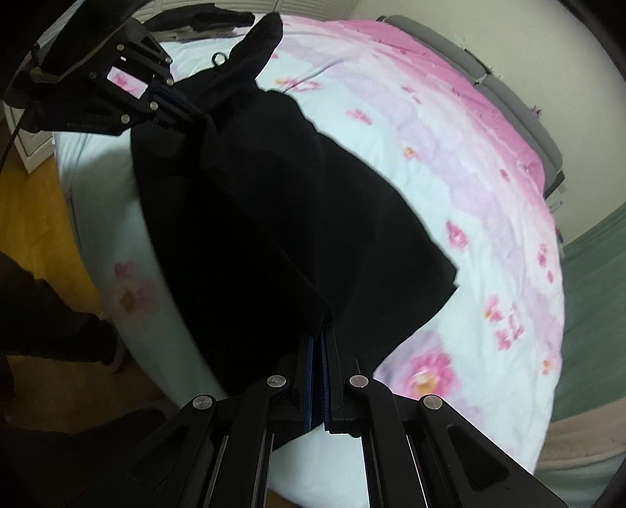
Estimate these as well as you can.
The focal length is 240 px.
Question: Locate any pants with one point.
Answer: column 273, row 218

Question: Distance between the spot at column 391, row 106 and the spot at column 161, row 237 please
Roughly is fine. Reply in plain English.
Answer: approx 52 cm

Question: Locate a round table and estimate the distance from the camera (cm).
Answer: I'd need a view that shows the round table, and this one doesn't.

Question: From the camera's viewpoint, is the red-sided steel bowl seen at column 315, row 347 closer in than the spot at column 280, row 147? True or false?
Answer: This image doesn't seem to have a red-sided steel bowl in it.

